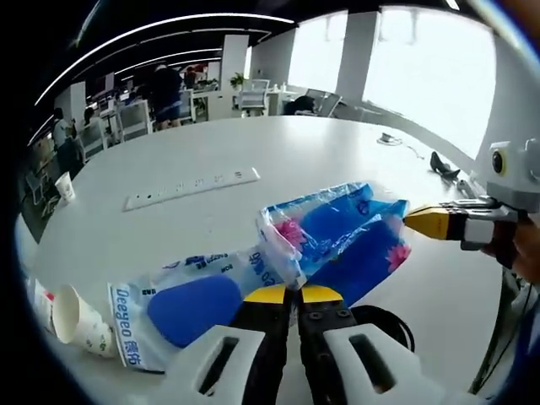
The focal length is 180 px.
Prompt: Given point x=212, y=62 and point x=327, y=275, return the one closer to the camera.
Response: It's point x=327, y=275.

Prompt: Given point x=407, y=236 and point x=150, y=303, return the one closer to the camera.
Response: It's point x=150, y=303.

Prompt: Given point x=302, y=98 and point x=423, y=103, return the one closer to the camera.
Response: It's point x=423, y=103.

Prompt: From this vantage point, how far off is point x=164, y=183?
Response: 32.3 cm or so.

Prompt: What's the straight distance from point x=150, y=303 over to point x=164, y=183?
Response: Close to 27.4 cm.

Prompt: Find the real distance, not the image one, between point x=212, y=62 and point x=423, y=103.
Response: About 505.2 cm.

